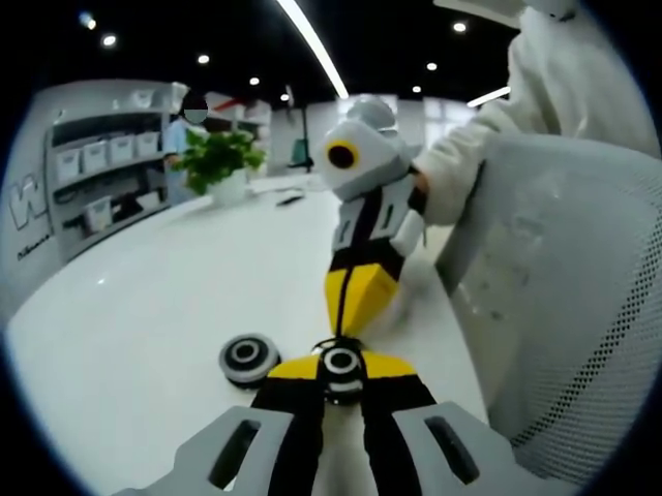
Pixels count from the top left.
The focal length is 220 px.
The camera's distance to the metal wheel at column 341, row 363 comes out to 11.9 cm.
Relative to the camera, the point at column 445, row 173 sits at a depth of 21.3 cm.
The point at column 434, row 127 sits 384.9 cm from the camera.
The estimated depth of the point at column 231, row 241 from the camera is 37.5 cm.
Seen from the camera, the point at column 242, row 330 lies at a depth of 17.2 cm.
